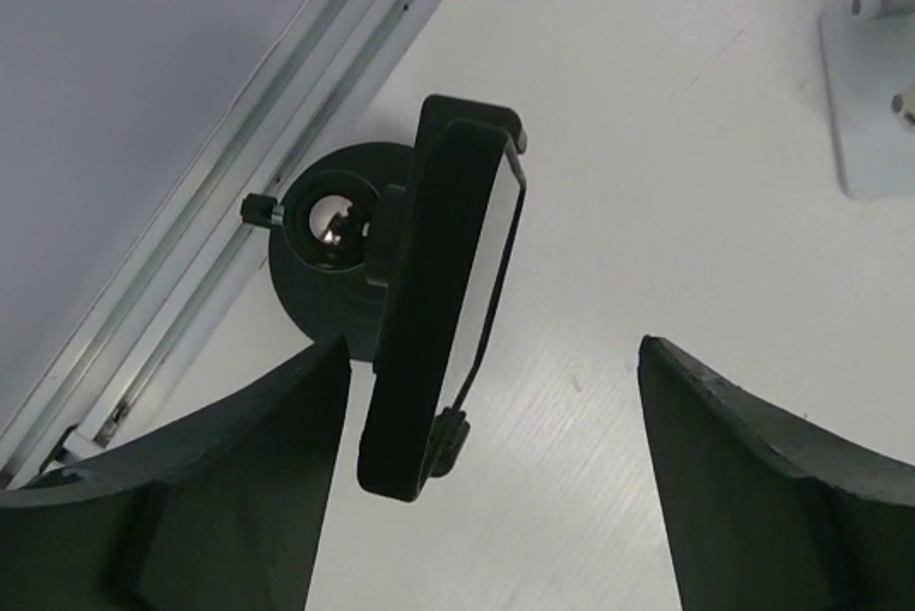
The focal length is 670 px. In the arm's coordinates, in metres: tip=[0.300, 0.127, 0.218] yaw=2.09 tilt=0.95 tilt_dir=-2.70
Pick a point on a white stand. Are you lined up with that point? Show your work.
White stand: at (878, 36)
Where the gripper would land, going straight down: (458, 329)
Offset right in the image ≈ 0.233 m
Offset up in the image ≈ 0.163 m
Image right, in the arm's axes = (cos(yaw), sin(yaw)) = (cos(2.09), sin(2.09)) = (-0.496, 0.868)
Image up, in the arm's axes = (-sin(yaw), cos(yaw)) = (-0.868, -0.496)
Move = offset right × image right + offset up × image up = 0.233 × (-0.496, 0.868) + 0.163 × (-0.868, -0.496) = (-0.257, 0.121) m
Goal = tip + move = (0.300, 0.127) + (-0.257, 0.121) = (0.043, 0.248) m
Distance to move = √((-0.257)² + 0.121²) = 0.284 m
Lined up (within 0.02 m)? 0.284 ≥ 0.02, so no
